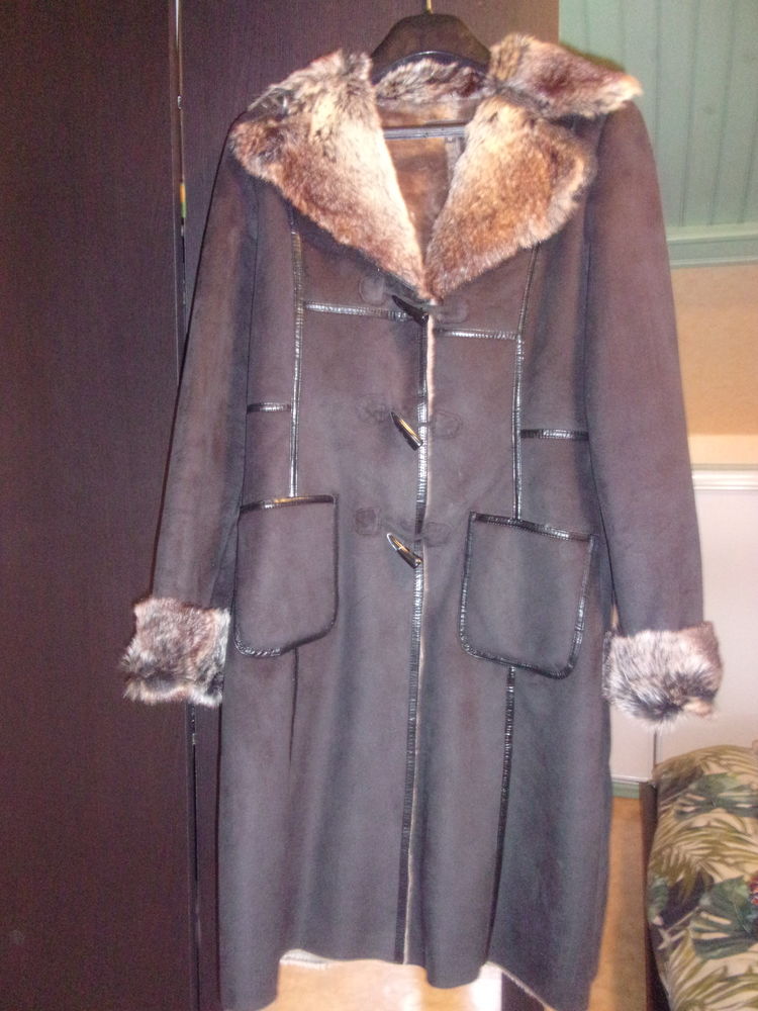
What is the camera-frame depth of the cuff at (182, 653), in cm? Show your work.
Edge pixels: (171, 598), (171, 702)
Real size across the line of sight ≈ 12.6 cm
Size in pixels = 702 - 598 = 104 px
Focal length ≈ 820 px
Distance = focal length × real size / size in pixels = 820 × 12.6 / 104 = 99.3 cm
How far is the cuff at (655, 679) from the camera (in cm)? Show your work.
Edge pixels: (603, 673), (723, 673)
Real size across the line of sight ≈ 14.2 cm
Size in pixels = 723 - 603 = 120 px
Distance = focal length × real size / size in pixels = 820 × 14.2 / 120 = 97.0 cm
